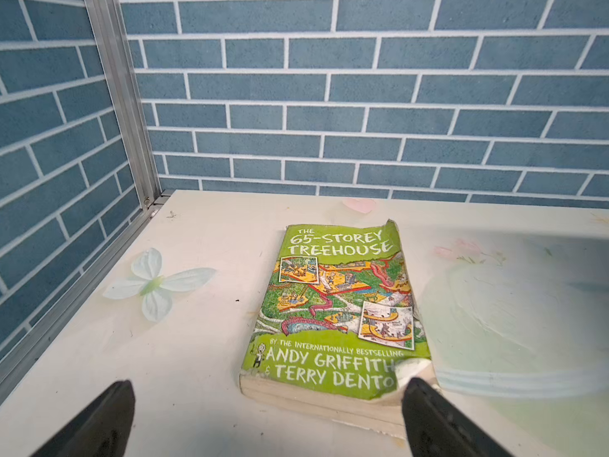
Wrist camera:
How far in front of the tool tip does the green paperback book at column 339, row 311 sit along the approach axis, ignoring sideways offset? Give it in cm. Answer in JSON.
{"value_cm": 11.5}
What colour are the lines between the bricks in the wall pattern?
The lines between the bricks are white.
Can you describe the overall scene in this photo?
A worn paperback, The 65-Storey Treehouse, lies on a pale surface decorated with flower prints. Behind it and to the left are walls with a brick pattern, and two dark gripper fingertips show at the bottom edge.
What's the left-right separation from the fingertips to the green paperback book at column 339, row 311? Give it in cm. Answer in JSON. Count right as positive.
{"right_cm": 6.0}
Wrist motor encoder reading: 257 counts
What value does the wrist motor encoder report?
The wrist motor encoder reports 257 counts.
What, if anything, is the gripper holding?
The gripper does not appear to be holding anything.
